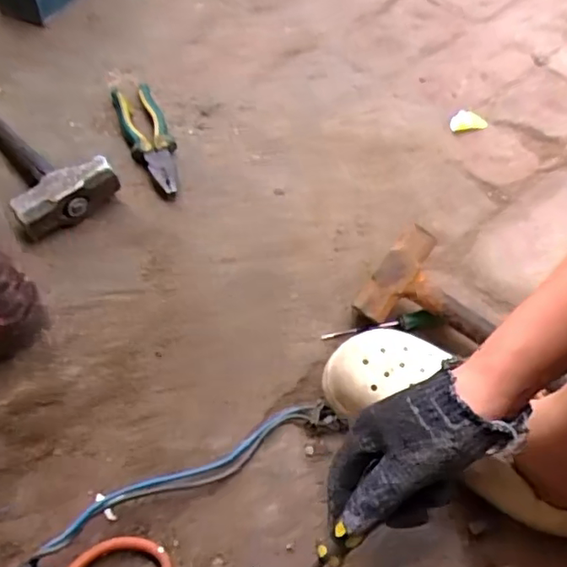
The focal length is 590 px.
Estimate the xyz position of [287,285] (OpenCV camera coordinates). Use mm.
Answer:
(4, 2, 628)

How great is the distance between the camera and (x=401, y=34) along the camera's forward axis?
91.3 cm

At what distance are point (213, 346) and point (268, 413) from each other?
0.284 ft

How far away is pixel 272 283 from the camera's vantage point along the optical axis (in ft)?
2.059

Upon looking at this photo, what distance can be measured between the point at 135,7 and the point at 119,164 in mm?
356

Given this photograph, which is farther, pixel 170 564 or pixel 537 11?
pixel 537 11

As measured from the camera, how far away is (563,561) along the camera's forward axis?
1.624ft

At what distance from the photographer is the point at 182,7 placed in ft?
2.994

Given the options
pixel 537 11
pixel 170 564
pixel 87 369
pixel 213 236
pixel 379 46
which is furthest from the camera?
pixel 537 11

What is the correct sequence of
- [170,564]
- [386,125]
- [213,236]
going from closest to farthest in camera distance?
[170,564] → [213,236] → [386,125]

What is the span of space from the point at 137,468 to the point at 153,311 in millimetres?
157

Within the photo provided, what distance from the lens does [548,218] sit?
2.334ft

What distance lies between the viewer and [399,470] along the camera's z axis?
34.5 centimetres

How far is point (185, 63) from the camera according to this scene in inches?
32.62

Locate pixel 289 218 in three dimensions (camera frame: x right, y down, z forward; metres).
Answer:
(0.007, -0.073, 0.674)

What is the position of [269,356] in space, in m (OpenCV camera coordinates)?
(-0.014, 0.071, 0.579)

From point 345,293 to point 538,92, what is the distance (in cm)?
47.4

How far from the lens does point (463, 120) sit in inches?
30.83

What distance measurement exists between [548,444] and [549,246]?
31.8 cm

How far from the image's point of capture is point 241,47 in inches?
33.94

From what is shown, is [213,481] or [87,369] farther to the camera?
[87,369]

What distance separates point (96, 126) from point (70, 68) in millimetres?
122
